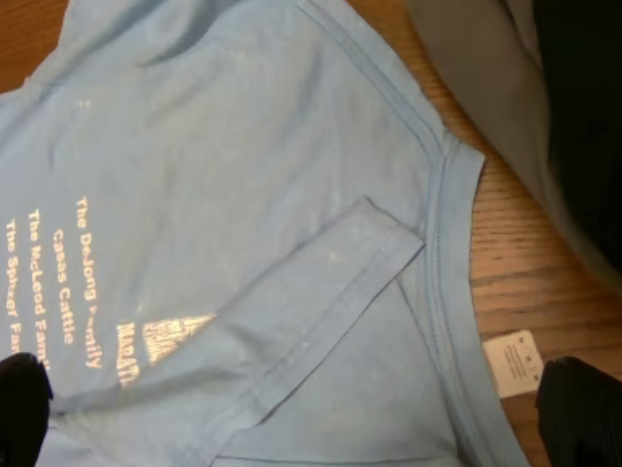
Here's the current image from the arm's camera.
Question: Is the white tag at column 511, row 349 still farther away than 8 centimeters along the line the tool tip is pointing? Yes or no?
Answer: Yes.

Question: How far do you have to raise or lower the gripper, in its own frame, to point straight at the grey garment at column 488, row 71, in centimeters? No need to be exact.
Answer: 2 centimeters up.

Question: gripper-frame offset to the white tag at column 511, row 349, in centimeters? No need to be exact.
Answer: 10 centimeters right; 10 centimeters down; 12 centimeters forward.

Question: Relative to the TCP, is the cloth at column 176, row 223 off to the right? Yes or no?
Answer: No.

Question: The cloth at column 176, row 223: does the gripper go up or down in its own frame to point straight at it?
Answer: Down.

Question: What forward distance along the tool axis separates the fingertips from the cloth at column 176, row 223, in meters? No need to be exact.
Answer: 0.21 meters.

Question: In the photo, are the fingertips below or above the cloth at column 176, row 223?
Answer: Below.

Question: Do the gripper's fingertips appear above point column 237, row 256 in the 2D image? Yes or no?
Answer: No.

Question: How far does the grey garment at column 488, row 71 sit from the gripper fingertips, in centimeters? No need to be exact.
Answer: 19 centimeters.

